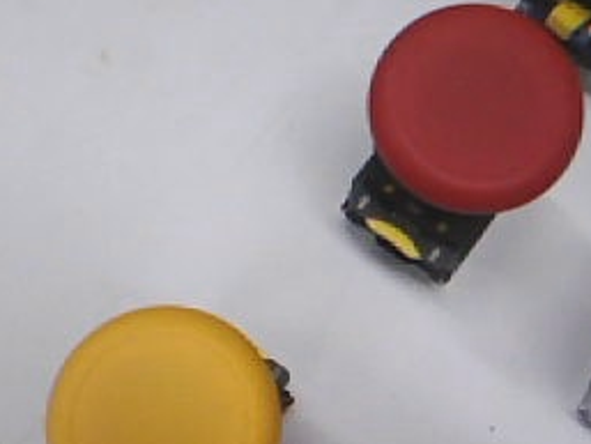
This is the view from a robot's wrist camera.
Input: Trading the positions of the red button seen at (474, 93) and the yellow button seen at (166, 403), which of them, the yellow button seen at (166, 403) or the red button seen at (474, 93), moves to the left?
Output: the red button
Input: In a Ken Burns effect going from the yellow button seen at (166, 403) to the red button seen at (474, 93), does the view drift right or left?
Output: right
